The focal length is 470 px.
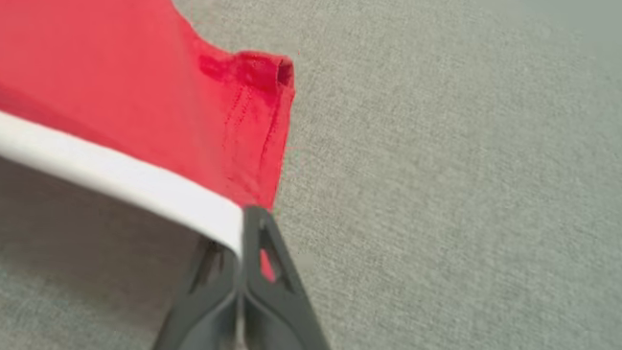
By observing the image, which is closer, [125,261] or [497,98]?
[125,261]

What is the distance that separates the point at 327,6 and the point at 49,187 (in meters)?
0.190

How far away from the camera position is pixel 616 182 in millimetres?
267

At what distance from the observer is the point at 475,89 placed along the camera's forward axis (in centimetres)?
27.5

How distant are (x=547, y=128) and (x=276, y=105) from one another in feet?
0.515

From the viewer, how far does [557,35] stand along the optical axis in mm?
370

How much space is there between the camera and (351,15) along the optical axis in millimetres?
281

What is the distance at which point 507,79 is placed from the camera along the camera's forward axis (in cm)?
29.5

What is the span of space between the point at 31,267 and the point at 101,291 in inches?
0.91

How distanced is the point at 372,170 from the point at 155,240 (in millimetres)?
97

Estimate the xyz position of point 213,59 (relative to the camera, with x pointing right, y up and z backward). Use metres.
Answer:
(-0.043, 0.051, -0.204)

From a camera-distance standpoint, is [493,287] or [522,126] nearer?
[493,287]

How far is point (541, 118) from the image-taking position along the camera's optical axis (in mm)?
280

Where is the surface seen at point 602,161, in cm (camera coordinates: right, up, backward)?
(14.9, 0.7, -27.5)

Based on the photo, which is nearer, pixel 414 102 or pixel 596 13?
pixel 414 102

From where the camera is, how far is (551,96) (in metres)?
0.301

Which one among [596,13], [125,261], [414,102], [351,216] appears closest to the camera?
[125,261]

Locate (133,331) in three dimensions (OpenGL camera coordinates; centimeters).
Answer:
(-5.3, -4.7, -13.4)

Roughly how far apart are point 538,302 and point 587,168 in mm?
101

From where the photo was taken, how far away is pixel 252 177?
17.7 centimetres

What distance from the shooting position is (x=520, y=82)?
0.297 m

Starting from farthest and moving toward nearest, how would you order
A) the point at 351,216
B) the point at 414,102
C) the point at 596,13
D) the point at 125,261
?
the point at 596,13 → the point at 414,102 → the point at 351,216 → the point at 125,261

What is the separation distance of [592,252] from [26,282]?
227mm
